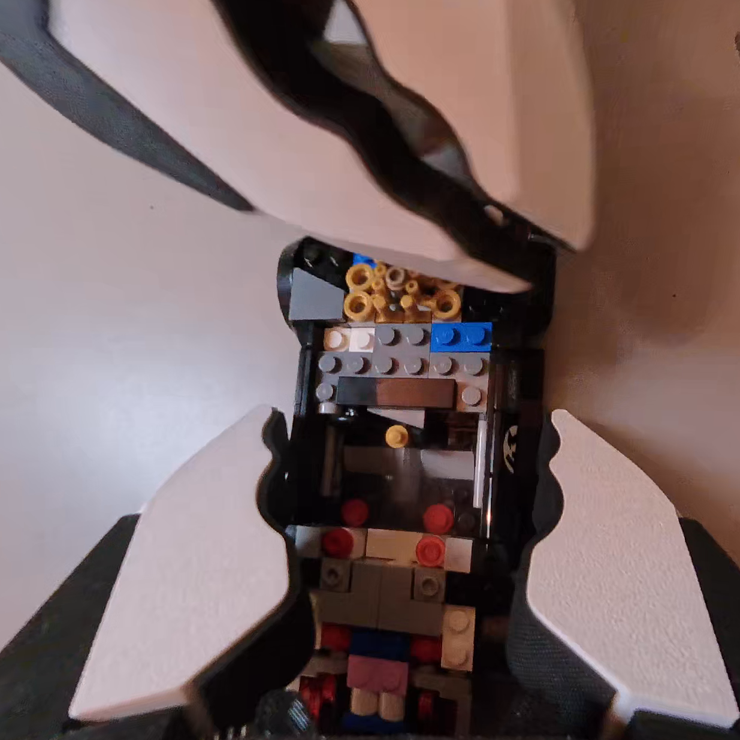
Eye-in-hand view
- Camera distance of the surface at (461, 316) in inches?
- about 5.2 inches
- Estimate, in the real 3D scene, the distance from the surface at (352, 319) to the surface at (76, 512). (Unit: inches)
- about 5.0 inches
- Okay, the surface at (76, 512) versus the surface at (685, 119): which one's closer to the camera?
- the surface at (685, 119)
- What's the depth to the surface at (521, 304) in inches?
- about 5.0 inches
